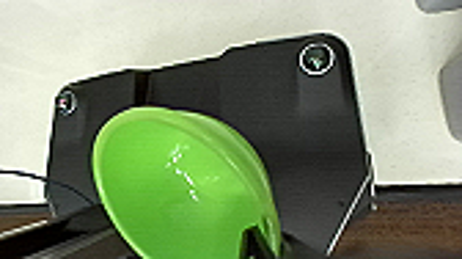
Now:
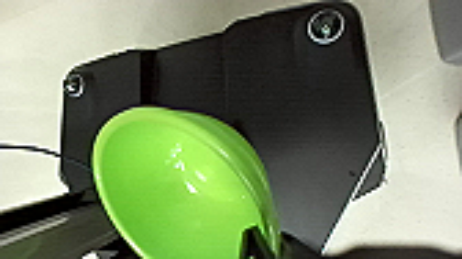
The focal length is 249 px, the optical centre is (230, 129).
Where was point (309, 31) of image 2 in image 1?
[301, 62]
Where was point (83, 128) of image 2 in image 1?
[72, 145]
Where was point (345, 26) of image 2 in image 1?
[334, 60]
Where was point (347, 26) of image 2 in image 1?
[337, 60]
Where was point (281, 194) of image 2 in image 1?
hidden
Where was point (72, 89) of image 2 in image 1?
[64, 106]
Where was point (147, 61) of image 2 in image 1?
[141, 82]
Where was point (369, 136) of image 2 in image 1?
[358, 166]
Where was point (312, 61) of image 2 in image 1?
[303, 91]
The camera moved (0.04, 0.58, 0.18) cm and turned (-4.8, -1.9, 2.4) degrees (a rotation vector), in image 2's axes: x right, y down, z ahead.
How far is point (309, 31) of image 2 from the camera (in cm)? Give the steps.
Same point in image 1: (301, 62)
Lens distortion: small
Corrected for the turn = (301, 62) rotated by (4.8, 1.9, -2.4) degrees = (309, 35)
Shift in y = 35 - 31 = 4 px, too small to triangulate
Estimated depth ≈ 40.1 cm
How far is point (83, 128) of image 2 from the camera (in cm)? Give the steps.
Same point in image 1: (72, 145)
Lens distortion: small
Corrected for the turn = (72, 145) rotated by (4.8, 1.9, -2.4) degrees = (84, 130)
Shift in y = 130 - 128 = 2 px, too small to triangulate
Estimated depth ≈ 55.8 cm
